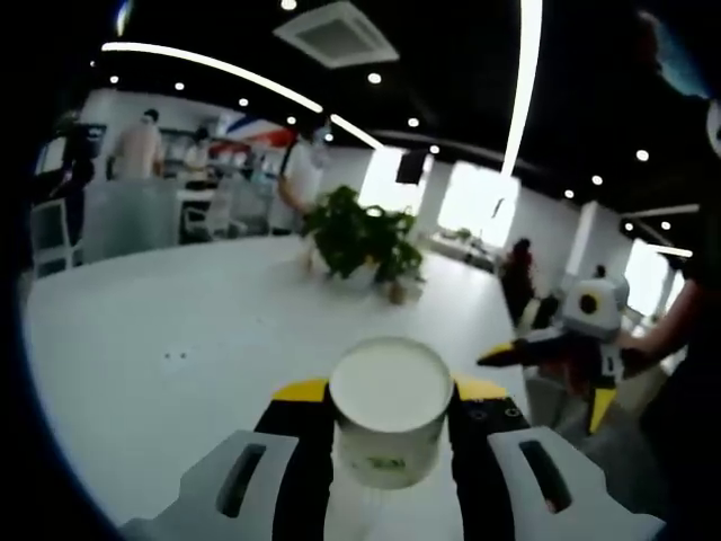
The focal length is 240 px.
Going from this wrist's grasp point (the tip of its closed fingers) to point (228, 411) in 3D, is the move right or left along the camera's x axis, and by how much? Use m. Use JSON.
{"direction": "left", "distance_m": 0.211}

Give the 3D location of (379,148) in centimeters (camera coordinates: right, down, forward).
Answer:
(-11.6, -314.2, 527.6)

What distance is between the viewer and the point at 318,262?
815 millimetres

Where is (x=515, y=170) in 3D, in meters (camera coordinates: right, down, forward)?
(2.825, -2.278, 4.234)

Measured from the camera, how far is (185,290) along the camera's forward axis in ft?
1.482

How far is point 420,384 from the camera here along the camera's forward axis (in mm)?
90

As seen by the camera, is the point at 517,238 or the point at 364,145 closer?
the point at 517,238

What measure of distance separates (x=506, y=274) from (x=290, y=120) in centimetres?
554.7

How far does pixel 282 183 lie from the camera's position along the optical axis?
1.213 metres

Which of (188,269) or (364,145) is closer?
(188,269)

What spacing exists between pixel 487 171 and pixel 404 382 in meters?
5.473

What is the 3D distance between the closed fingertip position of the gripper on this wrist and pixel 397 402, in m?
0.041

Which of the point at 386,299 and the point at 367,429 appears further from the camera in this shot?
the point at 386,299

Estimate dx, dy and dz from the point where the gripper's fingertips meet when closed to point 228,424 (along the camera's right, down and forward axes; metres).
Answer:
(-0.202, 0.143, 0.096)

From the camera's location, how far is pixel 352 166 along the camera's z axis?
5469 mm

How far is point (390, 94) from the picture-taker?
303.2cm

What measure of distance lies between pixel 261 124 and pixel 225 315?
5.529 m

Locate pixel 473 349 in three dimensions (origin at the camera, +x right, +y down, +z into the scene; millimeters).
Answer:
(243, 198, 598)

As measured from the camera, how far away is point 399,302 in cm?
76.3

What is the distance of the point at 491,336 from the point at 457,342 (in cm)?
17.3

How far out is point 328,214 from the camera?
0.671 m

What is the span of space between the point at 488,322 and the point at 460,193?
4.663 metres

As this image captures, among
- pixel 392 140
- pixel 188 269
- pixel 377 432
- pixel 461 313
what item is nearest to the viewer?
pixel 377 432

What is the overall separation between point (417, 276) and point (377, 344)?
0.711 metres

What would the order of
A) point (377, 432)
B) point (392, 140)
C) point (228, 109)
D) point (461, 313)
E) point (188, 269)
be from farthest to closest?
point (392, 140) > point (228, 109) > point (461, 313) > point (188, 269) > point (377, 432)

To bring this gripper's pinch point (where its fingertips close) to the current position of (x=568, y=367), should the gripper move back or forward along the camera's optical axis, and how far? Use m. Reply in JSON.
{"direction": "forward", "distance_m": 0.102}

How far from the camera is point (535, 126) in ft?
8.142
